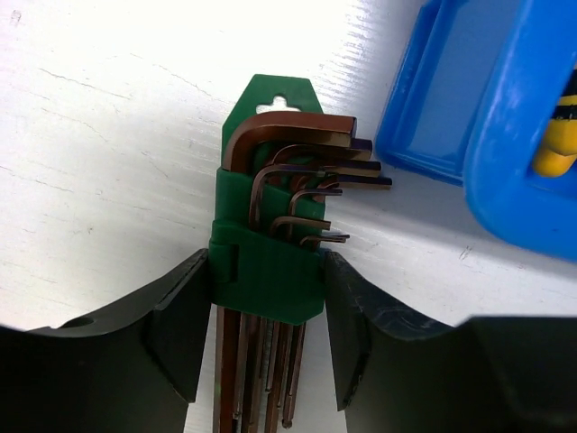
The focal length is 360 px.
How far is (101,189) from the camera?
141mm

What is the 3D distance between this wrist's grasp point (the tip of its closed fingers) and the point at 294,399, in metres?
0.07

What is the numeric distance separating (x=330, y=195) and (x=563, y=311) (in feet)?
0.39

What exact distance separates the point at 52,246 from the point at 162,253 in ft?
0.15

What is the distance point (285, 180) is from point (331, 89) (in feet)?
0.12

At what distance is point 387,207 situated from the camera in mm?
143

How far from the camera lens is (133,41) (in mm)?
126

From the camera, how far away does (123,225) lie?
0.14 meters

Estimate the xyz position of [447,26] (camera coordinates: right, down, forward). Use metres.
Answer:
(0.053, -0.062, 0.112)

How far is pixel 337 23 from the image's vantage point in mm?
125

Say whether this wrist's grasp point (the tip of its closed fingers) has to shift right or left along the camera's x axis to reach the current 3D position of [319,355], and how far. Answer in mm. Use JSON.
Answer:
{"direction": "right", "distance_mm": 23}

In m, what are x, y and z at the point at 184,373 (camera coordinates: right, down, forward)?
(-0.026, 0.041, 0.094)

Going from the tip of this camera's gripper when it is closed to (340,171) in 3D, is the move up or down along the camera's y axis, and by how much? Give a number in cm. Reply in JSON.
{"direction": "up", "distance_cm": 3.4}

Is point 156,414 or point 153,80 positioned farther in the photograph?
point 153,80

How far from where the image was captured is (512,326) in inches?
1.32

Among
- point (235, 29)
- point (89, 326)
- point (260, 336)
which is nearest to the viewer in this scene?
point (89, 326)

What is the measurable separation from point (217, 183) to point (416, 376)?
0.10 m

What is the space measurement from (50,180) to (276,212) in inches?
3.61

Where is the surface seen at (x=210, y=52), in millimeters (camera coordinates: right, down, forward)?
(-26, -60, 127)

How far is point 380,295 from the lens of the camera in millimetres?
96

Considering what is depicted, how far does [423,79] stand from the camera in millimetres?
120

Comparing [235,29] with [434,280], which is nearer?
[235,29]

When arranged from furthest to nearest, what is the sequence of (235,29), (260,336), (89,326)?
(260,336) > (235,29) > (89,326)

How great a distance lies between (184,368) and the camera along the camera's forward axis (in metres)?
0.09

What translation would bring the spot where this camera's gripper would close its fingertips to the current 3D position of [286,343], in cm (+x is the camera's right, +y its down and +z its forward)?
(0.7, 3.6, 0.1)

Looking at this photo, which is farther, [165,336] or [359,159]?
[359,159]
